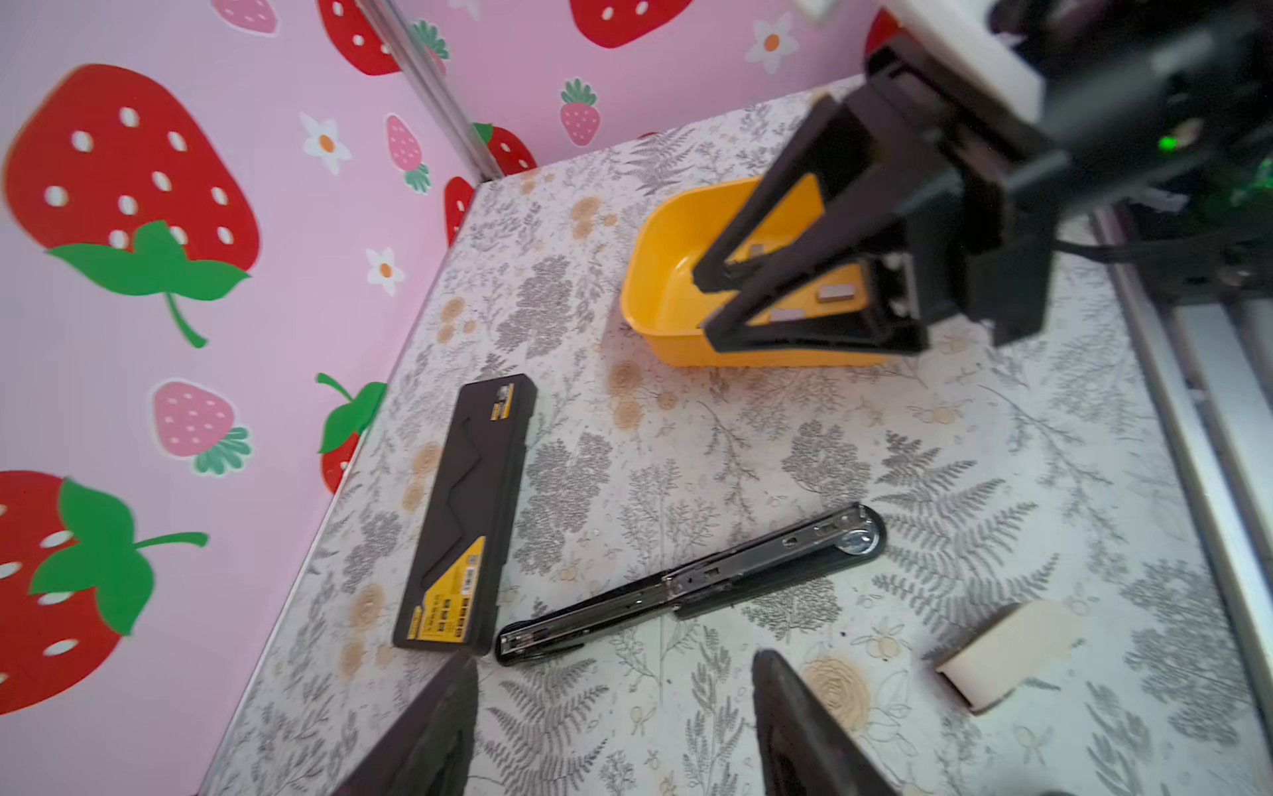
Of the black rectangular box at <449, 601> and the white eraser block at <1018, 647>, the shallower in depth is the white eraser block.
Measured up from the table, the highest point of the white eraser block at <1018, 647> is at 0.039 m.
